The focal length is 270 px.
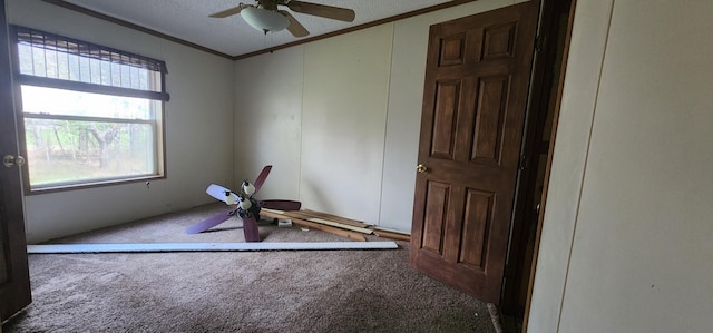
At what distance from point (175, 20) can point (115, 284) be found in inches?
113

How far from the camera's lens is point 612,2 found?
0.85 meters

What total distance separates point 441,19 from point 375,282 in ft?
8.63

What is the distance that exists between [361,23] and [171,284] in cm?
322

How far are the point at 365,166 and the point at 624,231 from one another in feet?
9.01

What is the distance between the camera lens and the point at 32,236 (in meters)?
2.68

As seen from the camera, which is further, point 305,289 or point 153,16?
point 153,16

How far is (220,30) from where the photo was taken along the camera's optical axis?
3.41 metres

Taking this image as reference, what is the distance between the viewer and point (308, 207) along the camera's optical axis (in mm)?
3961

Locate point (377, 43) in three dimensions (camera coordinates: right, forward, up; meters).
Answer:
(0.25, 3.18, 1.46)

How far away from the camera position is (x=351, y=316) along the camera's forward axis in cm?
177

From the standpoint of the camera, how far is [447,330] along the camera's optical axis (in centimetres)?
169

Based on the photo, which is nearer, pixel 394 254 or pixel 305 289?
pixel 305 289

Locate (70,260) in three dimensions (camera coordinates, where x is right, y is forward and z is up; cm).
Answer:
(-251, 235, -82)

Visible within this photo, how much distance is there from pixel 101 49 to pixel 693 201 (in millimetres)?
4505

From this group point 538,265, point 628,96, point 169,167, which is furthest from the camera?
point 169,167

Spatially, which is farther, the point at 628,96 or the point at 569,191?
the point at 569,191

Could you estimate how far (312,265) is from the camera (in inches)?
96.2

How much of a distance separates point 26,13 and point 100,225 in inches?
87.6

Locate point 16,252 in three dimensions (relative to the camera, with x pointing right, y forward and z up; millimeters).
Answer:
(-2078, 1630, -524)

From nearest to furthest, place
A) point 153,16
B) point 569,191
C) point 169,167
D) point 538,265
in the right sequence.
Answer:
point 569,191 → point 538,265 → point 153,16 → point 169,167

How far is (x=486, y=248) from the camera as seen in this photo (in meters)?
1.95

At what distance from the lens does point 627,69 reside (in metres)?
0.76
